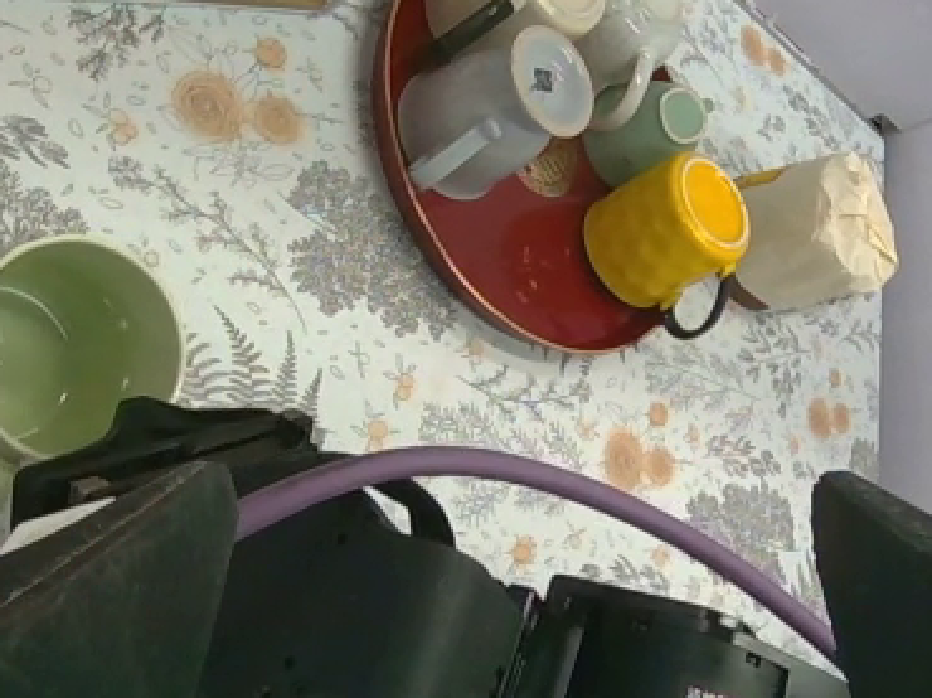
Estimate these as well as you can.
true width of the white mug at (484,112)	7 centimeters
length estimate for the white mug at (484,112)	12 centimeters
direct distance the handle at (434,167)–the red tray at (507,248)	10 centimeters
